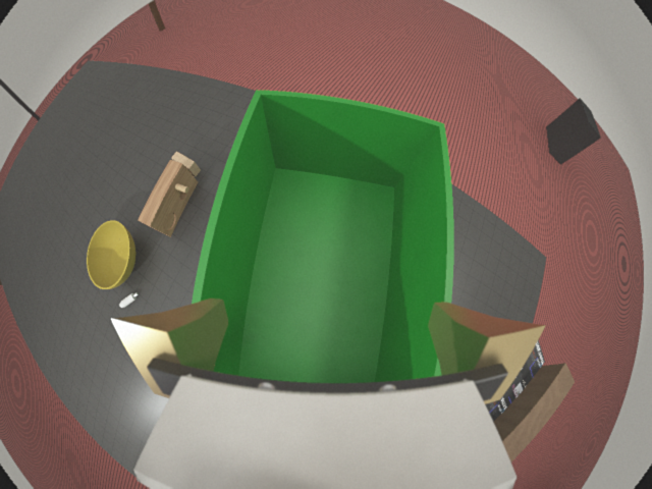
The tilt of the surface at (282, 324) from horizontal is 0°.
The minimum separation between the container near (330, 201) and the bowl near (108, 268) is 8 in.
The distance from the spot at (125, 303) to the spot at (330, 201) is 16 in.
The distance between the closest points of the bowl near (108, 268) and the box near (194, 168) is 6 in.
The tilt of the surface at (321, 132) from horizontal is 90°.
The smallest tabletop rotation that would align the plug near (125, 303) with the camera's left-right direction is 32°.
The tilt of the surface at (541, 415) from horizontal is 16°.
